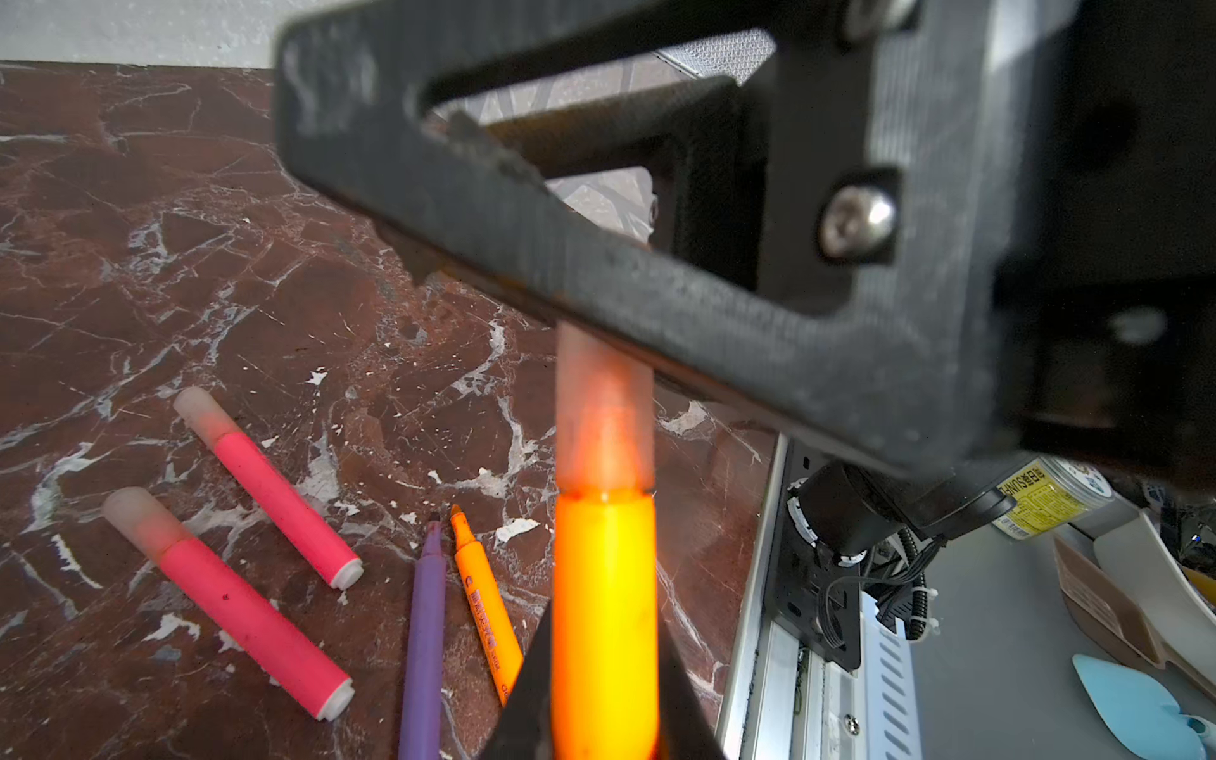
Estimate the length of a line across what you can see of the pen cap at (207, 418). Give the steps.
Real size: about 3.4 cm
Endpoints: (182, 391), (223, 436)
Apparent size = sqrt((223 - 182)^2 + (436 - 391)^2) = 61 px
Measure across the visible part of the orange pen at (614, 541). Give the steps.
Real size: about 1.4 cm
Endpoints: (555, 541), (655, 541)
Apparent size = 655 - 555 = 100 px
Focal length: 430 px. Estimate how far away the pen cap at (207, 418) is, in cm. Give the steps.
Depth = focal length * real size / apparent size = 430 * 3.4 / 61 = 24.0 cm
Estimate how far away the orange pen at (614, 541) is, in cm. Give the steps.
Depth = focal length * real size / apparent size = 430 * 1.4 / 100 = 6.0 cm
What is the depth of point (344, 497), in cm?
23.7
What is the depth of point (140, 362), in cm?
24.1
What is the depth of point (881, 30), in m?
0.044
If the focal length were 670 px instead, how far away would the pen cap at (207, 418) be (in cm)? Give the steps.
Depth = focal length * real size / apparent size = 670 * 3.4 / 61 = 37.3 cm
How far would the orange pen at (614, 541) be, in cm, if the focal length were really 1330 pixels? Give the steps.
Depth = focal length * real size / apparent size = 1330 * 1.4 / 100 = 18.6 cm
